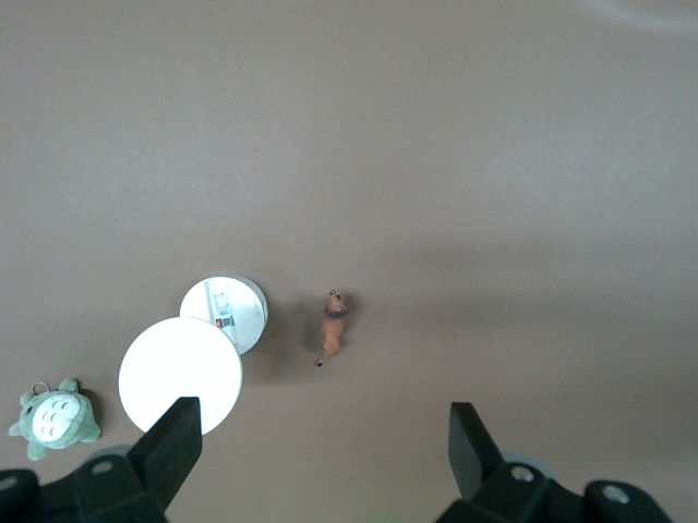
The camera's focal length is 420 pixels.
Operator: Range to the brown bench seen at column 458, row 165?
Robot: ~61.3 cm
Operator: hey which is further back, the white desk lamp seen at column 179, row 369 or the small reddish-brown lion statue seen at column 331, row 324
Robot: The small reddish-brown lion statue
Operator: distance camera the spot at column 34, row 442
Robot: ~58.5 cm
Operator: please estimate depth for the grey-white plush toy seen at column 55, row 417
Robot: ~57.4 cm
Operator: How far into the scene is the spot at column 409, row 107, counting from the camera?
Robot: ~59.9 cm
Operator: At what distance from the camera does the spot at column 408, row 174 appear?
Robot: ~61.1 cm
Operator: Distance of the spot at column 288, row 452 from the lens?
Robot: ~65.8 cm
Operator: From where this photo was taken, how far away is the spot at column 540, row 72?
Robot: ~60.2 cm
